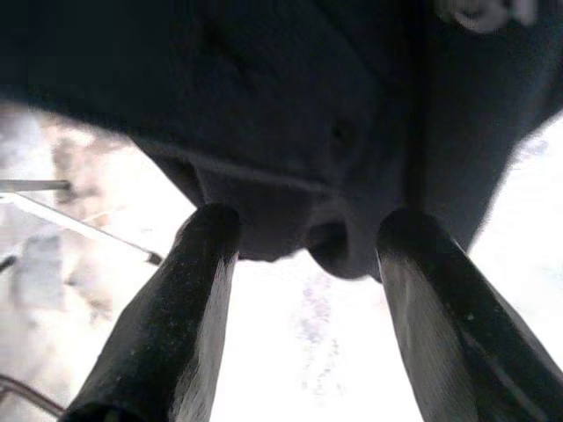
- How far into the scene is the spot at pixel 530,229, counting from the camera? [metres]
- 0.59 metres
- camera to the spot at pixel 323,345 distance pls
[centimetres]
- 68 centimetres
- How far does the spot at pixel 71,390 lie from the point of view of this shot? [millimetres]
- 840 millimetres
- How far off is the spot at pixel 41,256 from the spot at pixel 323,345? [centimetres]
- 82 centimetres
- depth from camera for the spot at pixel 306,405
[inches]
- 26 inches
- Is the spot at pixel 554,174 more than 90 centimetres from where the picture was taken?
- no
